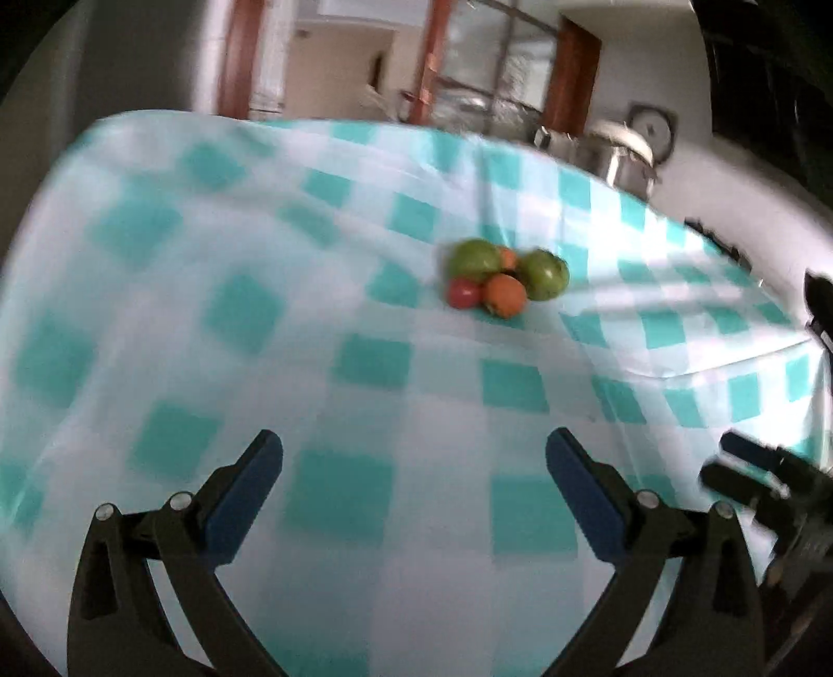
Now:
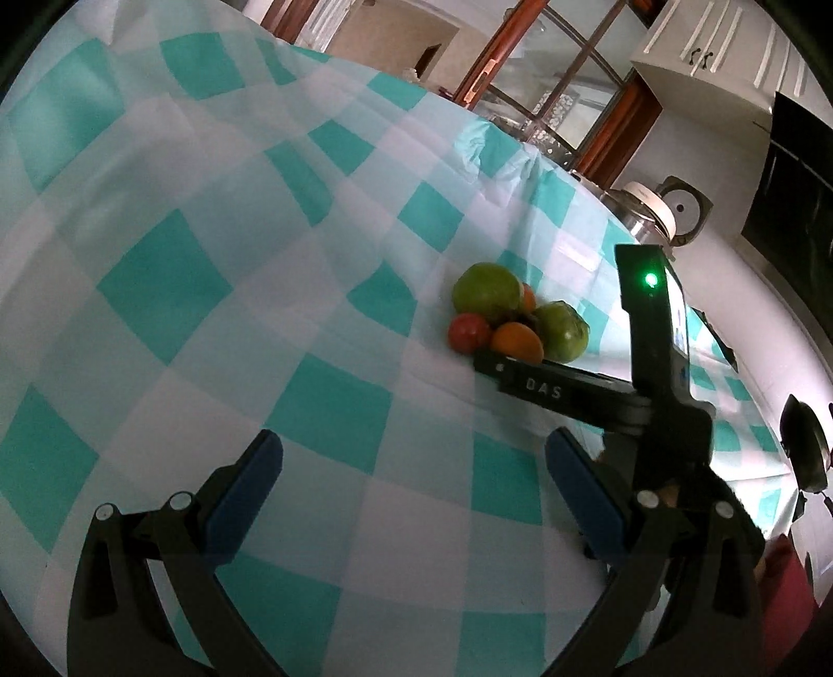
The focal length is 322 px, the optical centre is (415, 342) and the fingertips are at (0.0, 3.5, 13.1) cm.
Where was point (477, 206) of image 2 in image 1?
[445, 197]
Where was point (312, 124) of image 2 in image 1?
[301, 180]
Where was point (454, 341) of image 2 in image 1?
[454, 303]
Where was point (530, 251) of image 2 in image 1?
[499, 217]
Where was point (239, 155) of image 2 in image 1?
[253, 221]
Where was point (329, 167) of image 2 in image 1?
[323, 207]
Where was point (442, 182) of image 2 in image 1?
[412, 189]
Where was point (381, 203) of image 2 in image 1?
[370, 220]
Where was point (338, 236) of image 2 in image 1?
[345, 255]
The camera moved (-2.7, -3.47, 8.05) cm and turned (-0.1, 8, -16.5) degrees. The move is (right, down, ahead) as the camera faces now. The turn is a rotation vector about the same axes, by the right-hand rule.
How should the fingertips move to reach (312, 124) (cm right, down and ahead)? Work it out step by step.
Match in image 1: (301, 180)
Lens distortion: too large to triangulate
Depth: about 22.8 cm
Right of the camera: about -9.3 cm
Down from the camera: about -19.5 cm
Offset = (right, down, depth) - fingertips = (-9.3, -19.5, 22.8) - (0.0, 3.5, 13.1) = (-9.3, -23.0, 9.7) cm
Between the fingers? no
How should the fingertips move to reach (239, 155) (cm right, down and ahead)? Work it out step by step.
Match in image 1: (253, 221)
Lens distortion: too large to triangulate
Depth: about 12.1 cm
Right of the camera: about -8.7 cm
Down from the camera: about -9.2 cm
Offset = (right, down, depth) - fingertips = (-8.7, -9.2, 12.1) - (0.0, 3.5, 13.1) = (-8.7, -12.7, -1.0) cm
Between the fingers? no
